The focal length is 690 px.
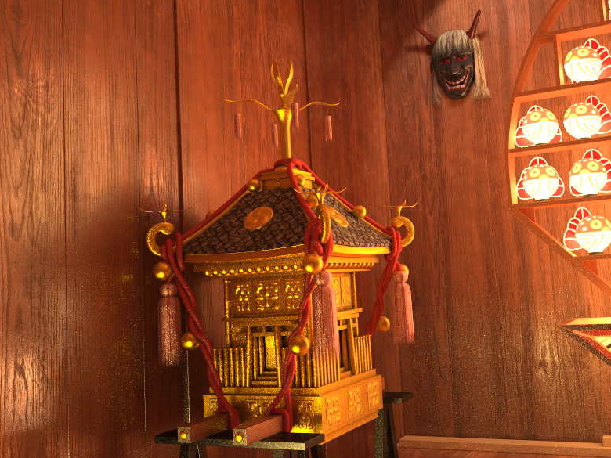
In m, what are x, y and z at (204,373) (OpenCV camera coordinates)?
(-0.31, 0.44, 2.20)

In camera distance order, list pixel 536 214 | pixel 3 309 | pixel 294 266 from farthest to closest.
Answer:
pixel 536 214
pixel 294 266
pixel 3 309

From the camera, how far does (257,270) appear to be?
194 cm

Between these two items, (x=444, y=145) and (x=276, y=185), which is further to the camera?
(x=444, y=145)

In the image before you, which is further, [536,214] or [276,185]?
[536,214]

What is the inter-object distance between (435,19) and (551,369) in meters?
1.84

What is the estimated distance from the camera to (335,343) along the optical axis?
1732 mm

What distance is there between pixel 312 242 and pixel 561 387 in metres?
1.90

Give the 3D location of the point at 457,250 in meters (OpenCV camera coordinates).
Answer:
(0.75, 0.11, 3.39)

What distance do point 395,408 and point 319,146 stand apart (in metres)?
1.39

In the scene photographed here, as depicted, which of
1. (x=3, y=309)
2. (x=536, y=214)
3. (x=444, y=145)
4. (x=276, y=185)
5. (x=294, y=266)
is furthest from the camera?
(x=444, y=145)

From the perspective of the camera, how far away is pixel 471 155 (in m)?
3.37

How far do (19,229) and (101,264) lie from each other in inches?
10.0

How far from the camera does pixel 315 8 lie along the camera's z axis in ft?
9.94

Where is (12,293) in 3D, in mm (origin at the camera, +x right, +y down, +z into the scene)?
(-661, 145, 1669)

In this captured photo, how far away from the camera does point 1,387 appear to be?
64.1 inches

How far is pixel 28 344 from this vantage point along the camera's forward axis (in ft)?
5.56

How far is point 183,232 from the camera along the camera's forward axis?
217cm

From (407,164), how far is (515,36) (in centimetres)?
83

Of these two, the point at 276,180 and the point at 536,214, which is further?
the point at 536,214

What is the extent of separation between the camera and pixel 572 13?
124 inches

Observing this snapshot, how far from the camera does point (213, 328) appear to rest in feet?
7.45

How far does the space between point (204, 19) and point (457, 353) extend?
1983 millimetres
